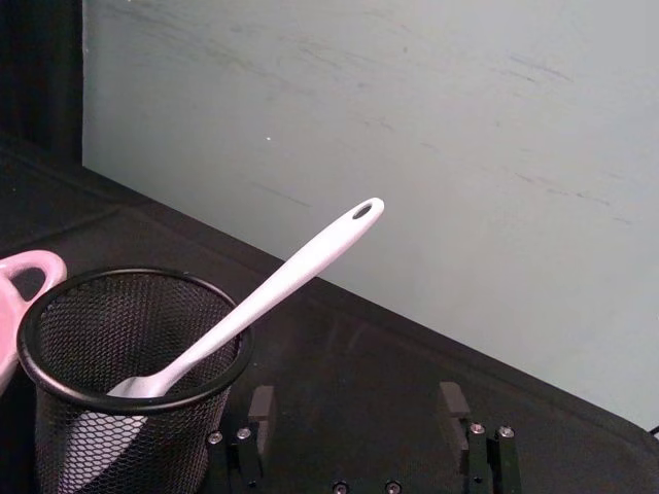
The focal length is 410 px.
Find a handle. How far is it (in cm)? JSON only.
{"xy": [325, 247], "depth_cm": 18.7}
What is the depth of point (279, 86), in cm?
69.0
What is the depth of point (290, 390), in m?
0.314
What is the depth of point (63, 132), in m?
0.797
